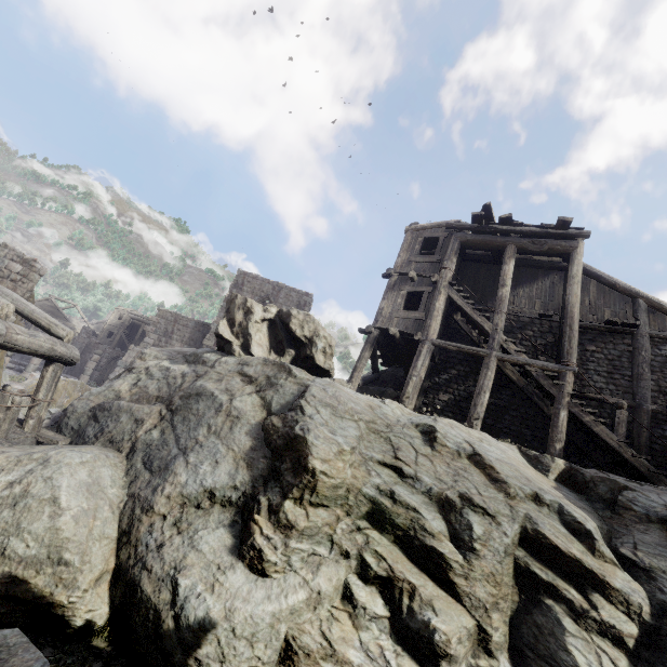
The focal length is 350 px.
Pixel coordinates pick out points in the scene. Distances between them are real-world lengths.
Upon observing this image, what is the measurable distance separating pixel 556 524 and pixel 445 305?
9554 mm

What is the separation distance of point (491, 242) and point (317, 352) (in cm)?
912

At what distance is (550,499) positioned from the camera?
7015mm

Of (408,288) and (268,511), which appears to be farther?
(408,288)

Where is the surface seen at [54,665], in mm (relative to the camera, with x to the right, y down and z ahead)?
(-3849, 4584, 4856)

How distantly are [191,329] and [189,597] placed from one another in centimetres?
2329

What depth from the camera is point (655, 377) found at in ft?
40.0

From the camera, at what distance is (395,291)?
14.9 metres

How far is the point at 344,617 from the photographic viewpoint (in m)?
5.45

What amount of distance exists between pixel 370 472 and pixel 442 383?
8669mm

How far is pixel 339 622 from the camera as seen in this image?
5.42 metres

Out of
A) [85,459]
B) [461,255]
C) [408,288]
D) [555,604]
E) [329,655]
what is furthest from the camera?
[461,255]

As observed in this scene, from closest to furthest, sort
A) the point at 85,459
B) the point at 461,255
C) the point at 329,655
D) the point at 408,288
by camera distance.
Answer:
1. the point at 329,655
2. the point at 85,459
3. the point at 408,288
4. the point at 461,255

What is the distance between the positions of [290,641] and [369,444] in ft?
11.4

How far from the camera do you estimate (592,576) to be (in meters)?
5.94

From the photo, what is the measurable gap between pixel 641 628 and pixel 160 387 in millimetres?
11671

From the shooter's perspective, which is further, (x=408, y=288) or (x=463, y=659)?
(x=408, y=288)

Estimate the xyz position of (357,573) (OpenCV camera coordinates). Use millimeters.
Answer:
(404, 4050, 5862)

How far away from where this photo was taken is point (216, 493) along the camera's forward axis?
673 cm

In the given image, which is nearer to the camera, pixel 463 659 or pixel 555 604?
pixel 463 659

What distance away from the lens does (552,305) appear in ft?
47.4

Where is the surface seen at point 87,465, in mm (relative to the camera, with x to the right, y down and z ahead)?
(-4856, 2602, 6896)

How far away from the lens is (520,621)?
595 centimetres
